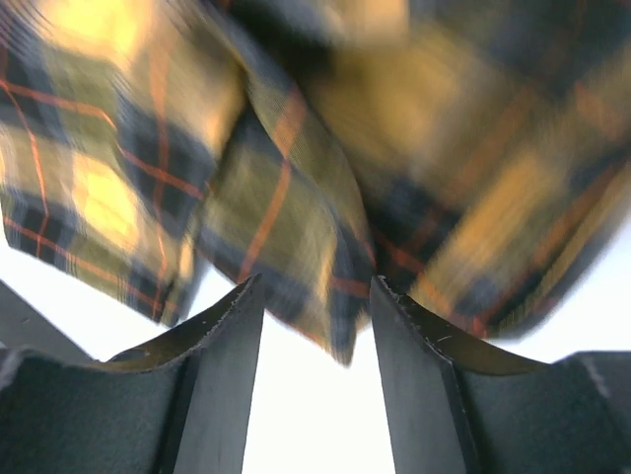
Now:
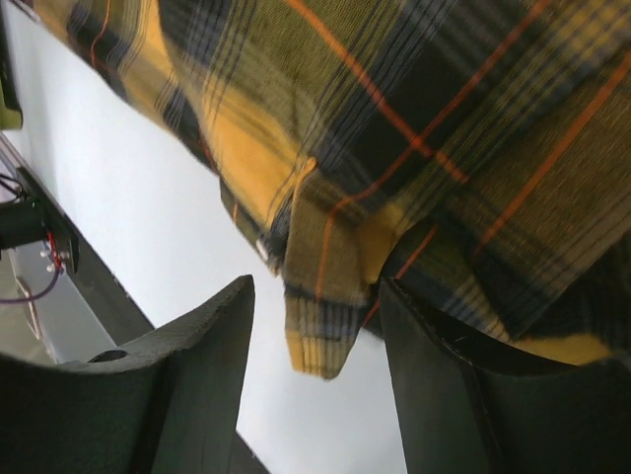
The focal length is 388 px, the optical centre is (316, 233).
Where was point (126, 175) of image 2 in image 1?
out of view
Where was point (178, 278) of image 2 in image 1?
out of view
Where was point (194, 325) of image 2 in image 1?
on the gripper
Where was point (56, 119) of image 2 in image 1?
out of view
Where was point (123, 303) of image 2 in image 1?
out of view
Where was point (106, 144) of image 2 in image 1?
out of view
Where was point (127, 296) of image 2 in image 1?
out of view
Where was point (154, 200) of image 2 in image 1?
out of view
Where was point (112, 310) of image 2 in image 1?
out of view
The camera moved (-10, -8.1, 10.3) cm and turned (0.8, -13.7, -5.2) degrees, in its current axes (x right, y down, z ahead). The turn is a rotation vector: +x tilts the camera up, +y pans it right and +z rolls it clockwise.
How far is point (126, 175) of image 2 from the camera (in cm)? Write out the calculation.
Same point in image 1: out of view, so can't triangulate
Depth ≈ 36.6 cm
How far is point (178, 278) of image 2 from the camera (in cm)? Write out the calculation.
Same point in image 1: out of view, so can't triangulate
Depth ≈ 35.5 cm
